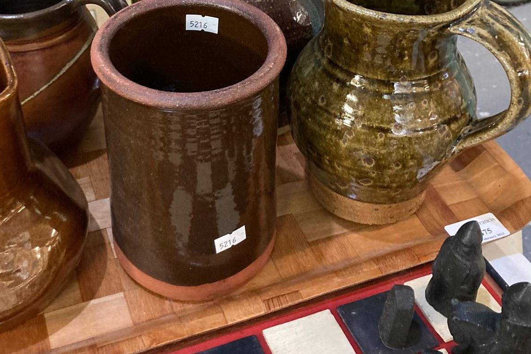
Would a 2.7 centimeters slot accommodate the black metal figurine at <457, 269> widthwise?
No

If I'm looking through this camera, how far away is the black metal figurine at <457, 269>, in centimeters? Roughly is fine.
76

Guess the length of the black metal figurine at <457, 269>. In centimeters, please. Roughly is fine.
8

